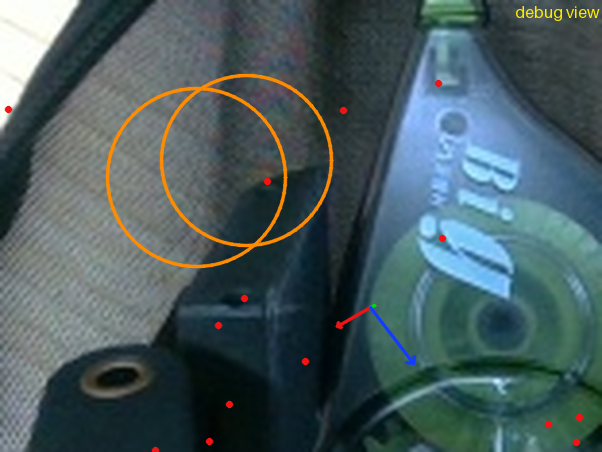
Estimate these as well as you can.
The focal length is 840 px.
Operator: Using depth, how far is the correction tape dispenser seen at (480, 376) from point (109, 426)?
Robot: They're about 0.035 meters apart.
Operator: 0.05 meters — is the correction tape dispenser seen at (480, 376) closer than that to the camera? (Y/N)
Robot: N
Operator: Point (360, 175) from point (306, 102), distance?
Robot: Best guess: 0.018 meters.
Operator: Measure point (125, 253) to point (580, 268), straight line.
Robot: Around 0.093 meters, point to point.
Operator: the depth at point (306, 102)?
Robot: 0.158 meters from the camera.
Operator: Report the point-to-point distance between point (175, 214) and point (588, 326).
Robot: Roughly 0.091 meters.
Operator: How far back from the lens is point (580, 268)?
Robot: 0.082 meters or so.
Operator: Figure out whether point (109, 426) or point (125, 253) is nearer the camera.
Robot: That's point (109, 426).
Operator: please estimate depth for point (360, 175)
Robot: 0.152 meters or so.
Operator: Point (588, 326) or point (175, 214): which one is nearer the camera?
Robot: point (588, 326)
